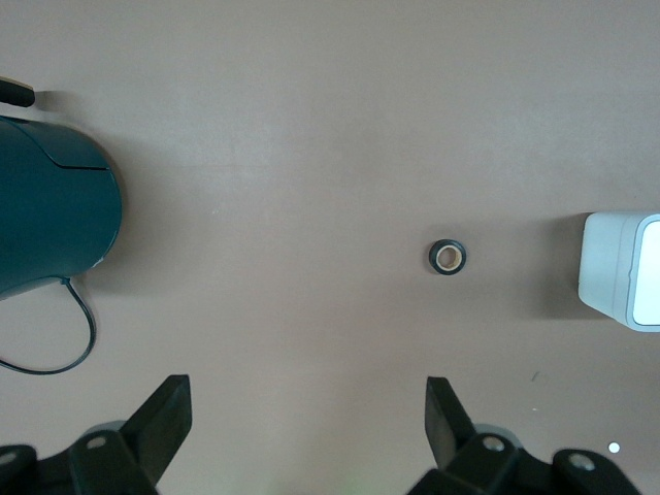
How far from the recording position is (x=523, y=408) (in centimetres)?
64.8

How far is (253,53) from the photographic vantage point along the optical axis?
563mm

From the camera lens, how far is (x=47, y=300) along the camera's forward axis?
24.84 inches

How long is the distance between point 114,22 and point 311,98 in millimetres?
296

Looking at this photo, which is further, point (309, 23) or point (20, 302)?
point (20, 302)

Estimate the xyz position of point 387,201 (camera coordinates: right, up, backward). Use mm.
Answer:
(80, 75, -597)

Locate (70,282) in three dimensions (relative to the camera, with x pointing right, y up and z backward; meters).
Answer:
(-0.414, -0.048, -0.626)

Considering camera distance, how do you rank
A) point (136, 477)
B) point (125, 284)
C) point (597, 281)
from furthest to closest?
1. point (125, 284)
2. point (597, 281)
3. point (136, 477)

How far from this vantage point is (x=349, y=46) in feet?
1.84

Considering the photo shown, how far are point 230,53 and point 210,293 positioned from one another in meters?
0.35

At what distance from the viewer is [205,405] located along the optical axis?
25.93 inches

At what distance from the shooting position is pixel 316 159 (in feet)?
1.93

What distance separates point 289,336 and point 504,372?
1.150 feet

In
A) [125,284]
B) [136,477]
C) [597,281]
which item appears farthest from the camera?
[125,284]

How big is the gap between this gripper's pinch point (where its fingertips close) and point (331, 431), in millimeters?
551

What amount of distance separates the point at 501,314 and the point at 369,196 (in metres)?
0.28

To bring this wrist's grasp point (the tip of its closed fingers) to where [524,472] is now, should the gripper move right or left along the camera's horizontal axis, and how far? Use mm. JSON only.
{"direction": "right", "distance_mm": 59}

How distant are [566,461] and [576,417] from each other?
2.249 ft

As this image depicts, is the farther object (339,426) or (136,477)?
(339,426)

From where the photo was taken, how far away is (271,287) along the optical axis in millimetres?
621

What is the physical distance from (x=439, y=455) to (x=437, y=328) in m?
0.52

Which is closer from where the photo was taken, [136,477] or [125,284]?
[136,477]

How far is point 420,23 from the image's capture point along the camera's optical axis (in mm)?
552

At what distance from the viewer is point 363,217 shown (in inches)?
23.64

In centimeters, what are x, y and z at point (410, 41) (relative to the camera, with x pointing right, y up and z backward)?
(10.9, 29.5, -55.7)

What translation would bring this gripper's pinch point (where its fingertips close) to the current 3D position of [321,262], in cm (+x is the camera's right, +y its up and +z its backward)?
(-0.8, 4.6, -44.9)

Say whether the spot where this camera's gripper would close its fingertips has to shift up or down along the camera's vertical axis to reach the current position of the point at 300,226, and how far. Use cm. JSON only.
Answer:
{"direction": "up", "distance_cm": 10.1}
